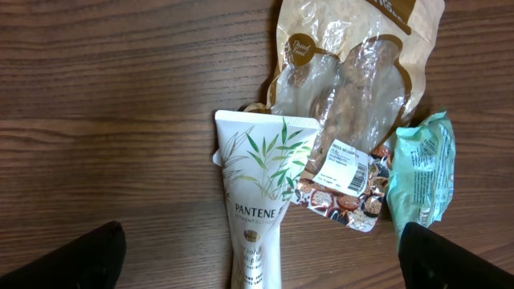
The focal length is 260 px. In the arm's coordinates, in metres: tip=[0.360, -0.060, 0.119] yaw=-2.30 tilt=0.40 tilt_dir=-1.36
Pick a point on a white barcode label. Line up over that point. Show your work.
White barcode label: pixel (341, 176)
Spot straight below the gripper: (223, 168)
Gap right in the image: about 0.098 m
Gap up in the image: about -0.009 m
Image right, in the arm's axes = (cos(yaw), sin(yaw)) = (cos(-2.30), sin(-2.30)) = (-0.666, -0.746)
Image up, in the arm's axes = (-sin(yaw), cos(yaw)) = (0.746, -0.666)
Move = gap right * image right + gap up * image up = 0.098 * (-0.666, -0.746) + (-0.009) * (0.746, -0.666) = (-0.072, -0.067) m
Target = tip + move = (0.360, -0.060) + (-0.072, -0.067) = (0.288, -0.127) m
Distance to move = sqrt((-0.072)^2 + (-0.067)^2) = 0.098 m
Lined up already (within 0.02 m)? 0.098 >= 0.02, so no
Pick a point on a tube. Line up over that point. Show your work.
Tube: pixel (267, 141)
Spot straight below the gripper: (223, 168)
Gap right in the image: about 0.034 m
Gap up in the image: about 0.021 m
Image right, in the arm's axes = (cos(yaw), sin(yaw)) = (cos(-2.30), sin(-2.30)) = (-0.666, -0.746)
Image up, in the arm's axes = (-sin(yaw), cos(yaw)) = (0.746, -0.666)
Move = gap right * image right + gap up * image up = 0.034 * (-0.666, -0.746) + 0.021 * (0.746, -0.666) = (-0.007, -0.039) m
Target = tip + move = (0.360, -0.060) + (-0.007, -0.039) = (0.353, -0.099) m
Distance to move = sqrt((-0.007)^2 + (-0.039)^2) = 0.040 m
Lined up already (within 0.02 m)? 0.040 >= 0.02, so no
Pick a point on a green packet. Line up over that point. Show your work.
Green packet: pixel (420, 193)
Spot straight below the gripper: (223, 168)
Gap right in the image: about 0.181 m
Gap up in the image: about -0.030 m
Image right, in the arm's axes = (cos(yaw), sin(yaw)) = (cos(-2.30), sin(-2.30)) = (-0.666, -0.746)
Image up, in the arm's axes = (-sin(yaw), cos(yaw)) = (0.746, -0.666)
Move = gap right * image right + gap up * image up = 0.181 * (-0.666, -0.746) + (-0.030) * (0.746, -0.666) = (-0.143, -0.115) m
Target = tip + move = (0.360, -0.060) + (-0.143, -0.115) = (0.217, -0.175) m
Distance to move = sqrt((-0.143)^2 + (-0.115)^2) = 0.184 m
Lined up already (within 0.02 m)? 0.184 >= 0.02, so no
